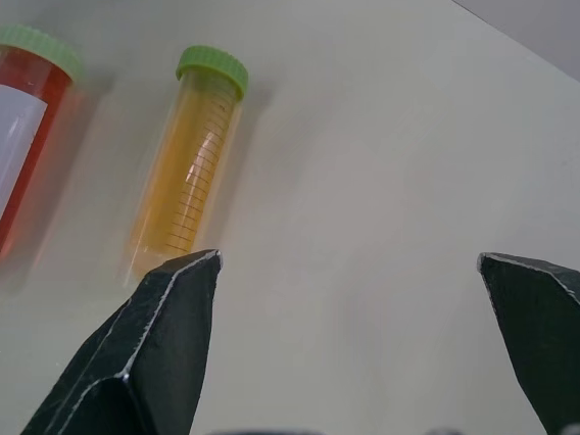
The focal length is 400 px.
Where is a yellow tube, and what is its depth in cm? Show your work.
Location: (193, 168)
Edge pixels: (157, 158), (220, 175)
Size in pixels = sqrt((220 - 157)^2 + (175 - 158)^2) = 65 px
Actual size: about 3.1 cm
Distance = focal length * actual size / size in pixels = 400 * 3.1 / 65 = 19.1 cm
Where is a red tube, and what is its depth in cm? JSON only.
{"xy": [25, 128], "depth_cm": 17.6}
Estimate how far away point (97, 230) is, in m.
0.193
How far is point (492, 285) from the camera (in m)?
0.096
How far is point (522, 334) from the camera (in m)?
0.083
